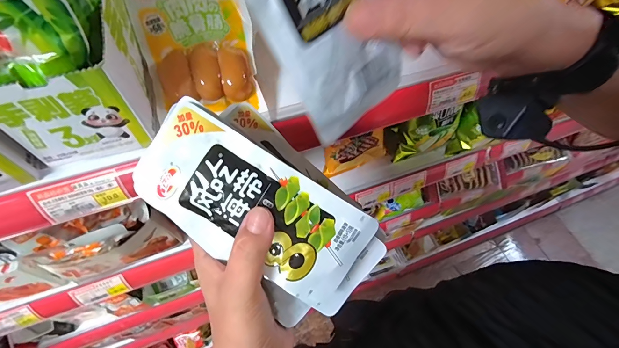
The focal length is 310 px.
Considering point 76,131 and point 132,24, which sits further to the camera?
point 132,24

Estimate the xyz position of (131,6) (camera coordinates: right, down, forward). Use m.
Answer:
(-0.170, -0.159, 0.294)

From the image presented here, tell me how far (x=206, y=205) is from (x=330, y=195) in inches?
3.09

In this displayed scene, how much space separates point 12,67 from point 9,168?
3.76 inches

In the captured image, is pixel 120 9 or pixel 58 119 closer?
pixel 58 119

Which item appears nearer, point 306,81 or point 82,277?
point 306,81

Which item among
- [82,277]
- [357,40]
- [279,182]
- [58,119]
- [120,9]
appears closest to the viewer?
[357,40]

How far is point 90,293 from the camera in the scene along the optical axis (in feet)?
1.542

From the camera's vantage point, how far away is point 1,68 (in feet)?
0.676

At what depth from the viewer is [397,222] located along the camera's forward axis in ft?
2.629

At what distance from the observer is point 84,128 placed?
259 mm

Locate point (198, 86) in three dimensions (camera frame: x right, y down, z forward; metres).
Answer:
(-0.111, -0.088, 0.308)

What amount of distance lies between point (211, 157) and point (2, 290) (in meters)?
0.448

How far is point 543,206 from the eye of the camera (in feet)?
4.511

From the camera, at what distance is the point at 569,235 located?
4.635 feet

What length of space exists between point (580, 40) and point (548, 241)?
158.2cm

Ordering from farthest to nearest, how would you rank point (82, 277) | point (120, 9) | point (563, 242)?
1. point (563, 242)
2. point (82, 277)
3. point (120, 9)

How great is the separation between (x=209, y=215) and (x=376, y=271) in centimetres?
109.2

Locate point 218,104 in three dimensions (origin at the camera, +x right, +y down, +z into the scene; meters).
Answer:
(-0.094, -0.072, 0.317)

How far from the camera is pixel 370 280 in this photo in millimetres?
1155

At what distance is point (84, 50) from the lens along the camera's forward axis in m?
0.217

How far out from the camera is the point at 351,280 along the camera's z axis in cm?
23.2

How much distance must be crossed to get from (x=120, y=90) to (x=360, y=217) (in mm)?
211
